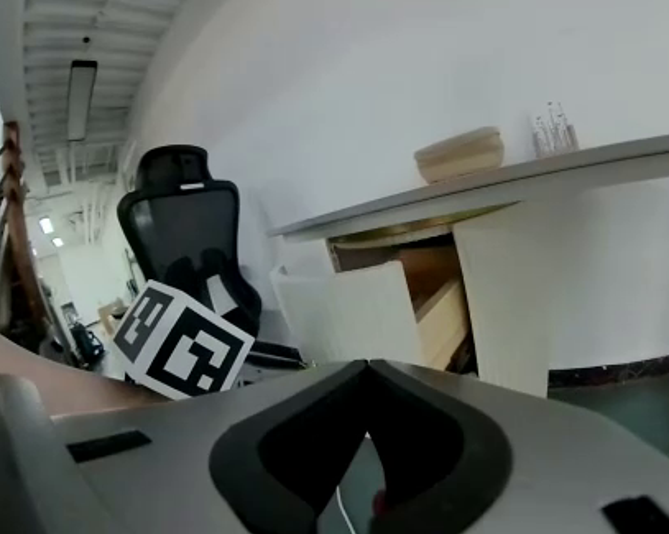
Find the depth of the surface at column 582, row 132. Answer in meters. 0.364
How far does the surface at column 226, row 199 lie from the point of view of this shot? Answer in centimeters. 102.3
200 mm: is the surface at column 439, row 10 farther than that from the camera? yes
